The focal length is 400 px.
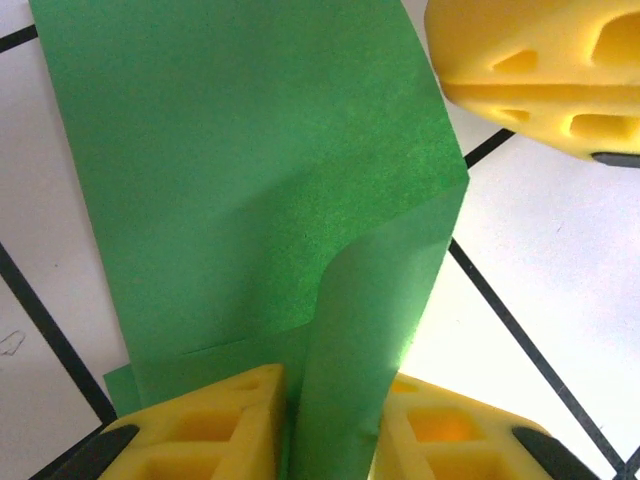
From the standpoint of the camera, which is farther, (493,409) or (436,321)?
(436,321)

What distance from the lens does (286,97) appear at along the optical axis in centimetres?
11.6

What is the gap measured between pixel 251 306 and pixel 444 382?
2.27 inches

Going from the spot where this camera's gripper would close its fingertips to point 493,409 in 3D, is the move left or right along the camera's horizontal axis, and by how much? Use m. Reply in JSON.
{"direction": "right", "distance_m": 0.030}

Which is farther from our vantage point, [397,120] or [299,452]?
[397,120]

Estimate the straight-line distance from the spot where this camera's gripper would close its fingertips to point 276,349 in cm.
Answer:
1.6

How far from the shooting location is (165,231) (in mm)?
103

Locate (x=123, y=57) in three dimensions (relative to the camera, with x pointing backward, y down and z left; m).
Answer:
(-0.109, -0.052, 0.054)

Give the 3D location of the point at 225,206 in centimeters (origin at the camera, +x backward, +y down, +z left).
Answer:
(-10.7, -1.0, 2.5)

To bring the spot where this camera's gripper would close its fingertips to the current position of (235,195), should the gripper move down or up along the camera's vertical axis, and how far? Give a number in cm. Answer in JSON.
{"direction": "up", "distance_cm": 4.7}

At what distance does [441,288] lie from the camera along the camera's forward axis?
11.6 cm

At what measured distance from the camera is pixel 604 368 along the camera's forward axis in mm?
120

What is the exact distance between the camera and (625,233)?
0.13m

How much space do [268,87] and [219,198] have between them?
3.7 cm

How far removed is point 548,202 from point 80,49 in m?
0.15

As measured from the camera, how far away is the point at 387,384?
8.0cm

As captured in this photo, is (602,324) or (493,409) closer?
(493,409)

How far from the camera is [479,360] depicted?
11.3 cm

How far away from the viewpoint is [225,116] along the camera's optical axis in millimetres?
111

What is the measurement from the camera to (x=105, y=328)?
0.319 ft

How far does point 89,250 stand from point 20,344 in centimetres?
2.7

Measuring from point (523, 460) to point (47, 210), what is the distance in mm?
115

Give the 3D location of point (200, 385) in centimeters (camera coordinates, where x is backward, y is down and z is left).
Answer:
(-9.7, 3.5, 2.9)

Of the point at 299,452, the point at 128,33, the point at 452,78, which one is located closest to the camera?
the point at 452,78

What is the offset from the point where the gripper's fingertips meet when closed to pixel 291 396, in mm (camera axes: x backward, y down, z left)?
(-1, 3, 8)

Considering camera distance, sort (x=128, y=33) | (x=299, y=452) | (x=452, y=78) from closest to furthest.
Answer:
(x=452, y=78)
(x=299, y=452)
(x=128, y=33)

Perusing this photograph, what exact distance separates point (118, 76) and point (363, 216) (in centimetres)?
7.9
